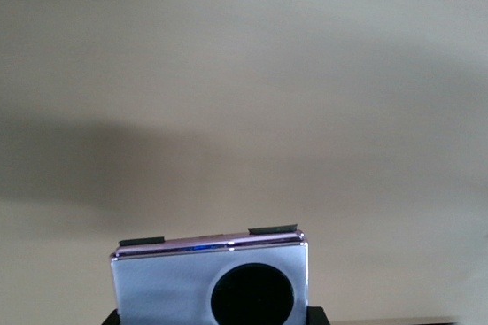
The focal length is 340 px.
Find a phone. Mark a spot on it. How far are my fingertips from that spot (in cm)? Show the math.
Where the fingertips would meet: at (219, 317), depth ≈ 16.4 cm
Phone: at (213, 305), depth ≈ 13.2 cm
Ahead = object depth - fingertip depth = 13.2 - 16.4 = -3.2 cm
Right of the fingertips ≈ 0.0 cm
Down from the fingertips ≈ -1.7 cm
Total distance = √(ahead² + right² + down²) = √((-3.2)² + 0.0² + (-1.7)²) = 3.6 cm
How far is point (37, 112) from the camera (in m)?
0.217
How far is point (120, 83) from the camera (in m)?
0.221
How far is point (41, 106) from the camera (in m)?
0.217
